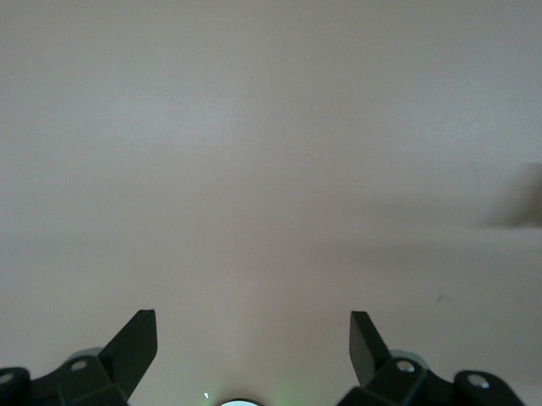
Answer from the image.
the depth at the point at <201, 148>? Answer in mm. 607
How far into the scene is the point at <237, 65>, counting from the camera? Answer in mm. 582
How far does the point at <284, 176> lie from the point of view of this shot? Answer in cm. 61.0
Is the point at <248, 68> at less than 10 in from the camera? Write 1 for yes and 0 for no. 0
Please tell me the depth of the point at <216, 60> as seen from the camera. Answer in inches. 22.9
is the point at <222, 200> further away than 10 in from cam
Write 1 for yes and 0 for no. 1
